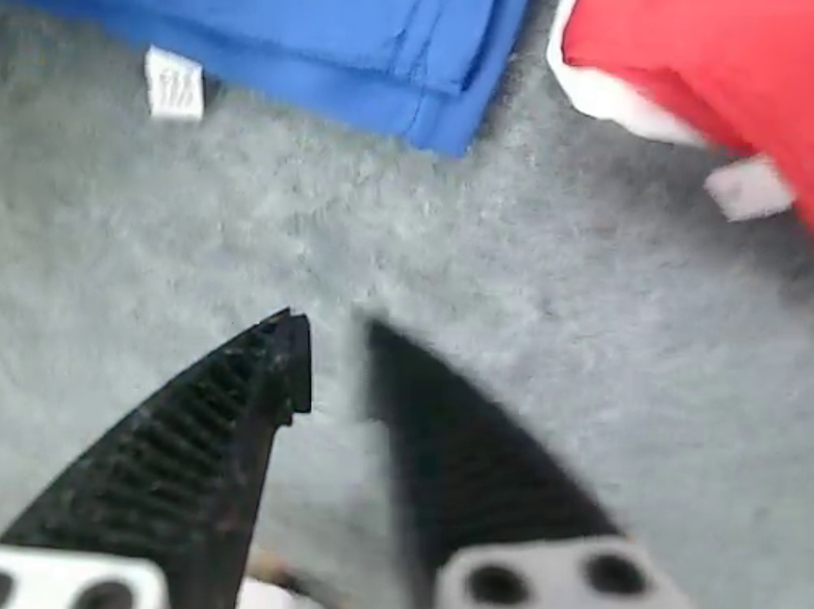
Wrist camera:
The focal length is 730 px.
### How wide is the small white label at column 174, row 76, so I know how far to open the claw in millimeters? Roughly is fine. Number only.
14

